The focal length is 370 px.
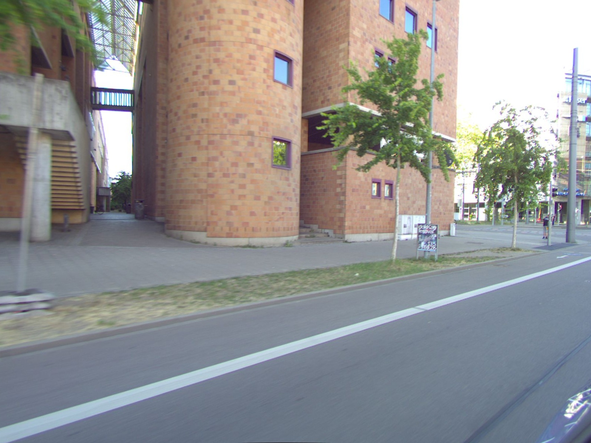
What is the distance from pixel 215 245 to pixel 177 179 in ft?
10.3

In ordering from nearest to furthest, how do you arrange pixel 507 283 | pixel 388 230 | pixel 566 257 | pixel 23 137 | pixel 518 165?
pixel 507 283, pixel 23 137, pixel 566 257, pixel 518 165, pixel 388 230

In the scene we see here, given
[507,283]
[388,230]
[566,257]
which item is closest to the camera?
[507,283]

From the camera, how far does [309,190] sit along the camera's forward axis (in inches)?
768

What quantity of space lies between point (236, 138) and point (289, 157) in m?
2.51

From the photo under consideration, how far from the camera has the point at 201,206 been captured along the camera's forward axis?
14.0 meters

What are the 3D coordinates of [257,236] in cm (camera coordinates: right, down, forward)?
(-150, 56, 1426)

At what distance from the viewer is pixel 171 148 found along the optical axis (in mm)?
14670

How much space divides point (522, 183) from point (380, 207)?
21.3 feet

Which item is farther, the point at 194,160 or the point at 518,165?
the point at 518,165

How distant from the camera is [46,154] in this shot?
1156 centimetres

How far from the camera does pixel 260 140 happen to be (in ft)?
46.6

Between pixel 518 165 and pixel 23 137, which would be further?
pixel 518 165

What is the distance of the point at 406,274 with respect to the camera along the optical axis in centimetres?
943

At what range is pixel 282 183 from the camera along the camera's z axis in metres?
14.9

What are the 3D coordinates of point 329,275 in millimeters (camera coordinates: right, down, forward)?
(844, 1287, 9170)

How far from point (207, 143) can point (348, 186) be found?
7260mm

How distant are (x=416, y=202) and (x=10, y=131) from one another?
19719 mm

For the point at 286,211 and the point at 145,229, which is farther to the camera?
the point at 145,229

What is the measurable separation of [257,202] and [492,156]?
11000 millimetres

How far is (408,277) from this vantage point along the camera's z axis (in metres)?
9.33

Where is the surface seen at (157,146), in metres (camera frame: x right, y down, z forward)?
(-7.44, -3.87, 19.47)

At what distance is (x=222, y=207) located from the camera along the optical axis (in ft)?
45.5
